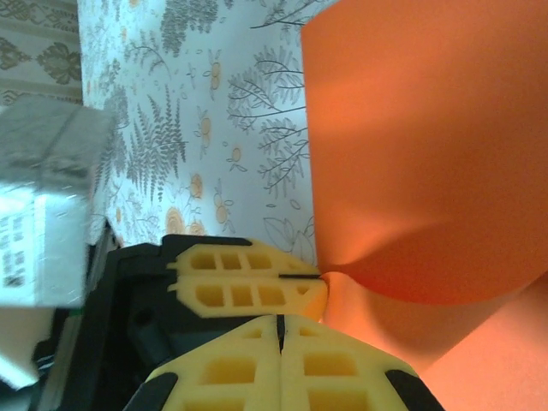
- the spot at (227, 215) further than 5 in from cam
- Yes.
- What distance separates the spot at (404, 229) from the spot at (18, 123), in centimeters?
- Roughly 11.7 cm.
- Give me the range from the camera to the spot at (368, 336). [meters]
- Roughly 0.132 m from the viewpoint.
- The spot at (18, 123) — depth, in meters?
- Depth: 0.077 m.
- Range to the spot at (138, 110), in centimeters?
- I'd estimate 33.2 cm.
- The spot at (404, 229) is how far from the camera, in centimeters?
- Close to 11.8 cm.
